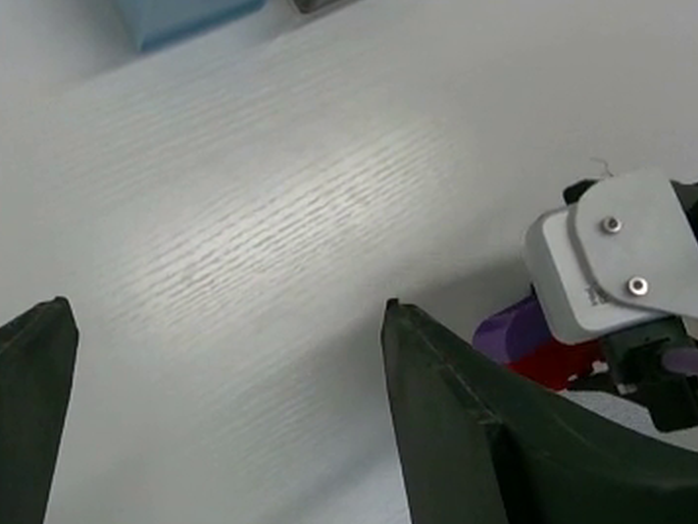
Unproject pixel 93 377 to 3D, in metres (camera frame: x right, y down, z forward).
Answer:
(-0.113, 0.051, 0.331)

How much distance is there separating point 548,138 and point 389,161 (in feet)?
0.320

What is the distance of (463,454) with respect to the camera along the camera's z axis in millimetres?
97

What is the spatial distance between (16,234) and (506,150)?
10.12 inches

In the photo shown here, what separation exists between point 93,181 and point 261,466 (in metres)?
0.152

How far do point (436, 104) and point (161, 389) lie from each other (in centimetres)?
20.7

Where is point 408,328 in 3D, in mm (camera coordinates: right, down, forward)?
(10, 11, 133)

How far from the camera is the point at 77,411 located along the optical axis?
1.070 ft

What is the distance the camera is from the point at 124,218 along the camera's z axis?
0.348 metres

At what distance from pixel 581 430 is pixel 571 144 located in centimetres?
37.6

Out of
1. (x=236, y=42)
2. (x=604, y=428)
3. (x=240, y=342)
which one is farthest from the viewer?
(x=236, y=42)

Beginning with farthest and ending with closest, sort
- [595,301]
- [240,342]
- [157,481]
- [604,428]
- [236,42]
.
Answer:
1. [236,42]
2. [240,342]
3. [157,481]
4. [595,301]
5. [604,428]

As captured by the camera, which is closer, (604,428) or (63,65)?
(604,428)

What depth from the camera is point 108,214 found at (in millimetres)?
345

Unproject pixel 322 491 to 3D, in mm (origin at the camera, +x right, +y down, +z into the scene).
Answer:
(-13, 105, 358)

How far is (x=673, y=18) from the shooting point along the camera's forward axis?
0.485 m

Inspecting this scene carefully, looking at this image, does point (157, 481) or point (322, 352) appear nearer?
point (157, 481)

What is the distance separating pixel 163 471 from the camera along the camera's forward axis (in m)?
0.335

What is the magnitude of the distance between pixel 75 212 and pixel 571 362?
0.230 meters

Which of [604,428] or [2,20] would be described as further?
[2,20]

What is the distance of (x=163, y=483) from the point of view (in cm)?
33.4

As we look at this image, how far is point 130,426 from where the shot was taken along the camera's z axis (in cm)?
33.3

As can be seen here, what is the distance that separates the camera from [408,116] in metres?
0.409
